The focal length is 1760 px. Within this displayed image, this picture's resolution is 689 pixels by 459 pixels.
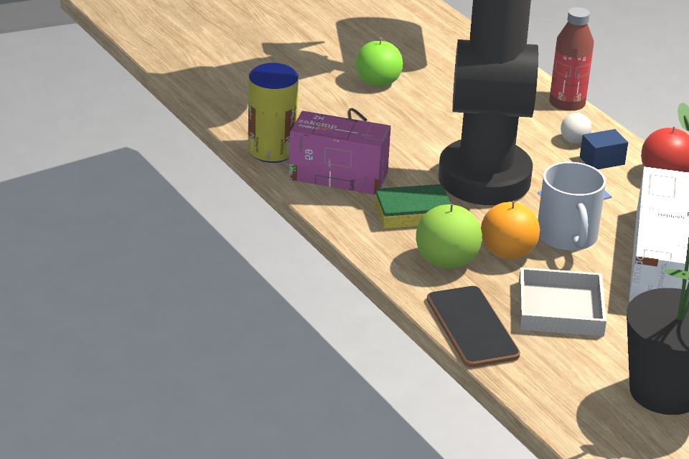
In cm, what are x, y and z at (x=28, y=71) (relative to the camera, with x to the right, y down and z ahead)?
(-68.2, -34.1, 378.8)

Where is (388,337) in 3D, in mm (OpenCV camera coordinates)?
(77, 189, 3064)

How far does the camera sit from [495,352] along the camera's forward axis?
6.678 feet

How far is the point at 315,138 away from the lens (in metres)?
2.293

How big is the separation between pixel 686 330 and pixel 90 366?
1.318m

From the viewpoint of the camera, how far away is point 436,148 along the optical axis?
2.423 metres

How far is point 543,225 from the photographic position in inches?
87.91

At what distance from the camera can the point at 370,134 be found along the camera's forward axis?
230.0 centimetres

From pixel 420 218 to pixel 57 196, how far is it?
4.301 feet

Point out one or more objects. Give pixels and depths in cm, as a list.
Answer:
- sponge (408, 204): 225.5 cm
- can (271, 111): 232.3 cm

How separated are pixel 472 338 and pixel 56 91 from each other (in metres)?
1.880

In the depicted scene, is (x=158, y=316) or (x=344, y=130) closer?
(x=344, y=130)

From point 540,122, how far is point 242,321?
81.1cm

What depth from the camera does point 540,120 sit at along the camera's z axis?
8.194 ft

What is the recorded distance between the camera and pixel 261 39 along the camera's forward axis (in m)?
2.664

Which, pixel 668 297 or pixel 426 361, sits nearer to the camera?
pixel 668 297

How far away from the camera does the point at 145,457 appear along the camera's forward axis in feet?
9.117

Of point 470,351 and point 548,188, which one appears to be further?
point 548,188
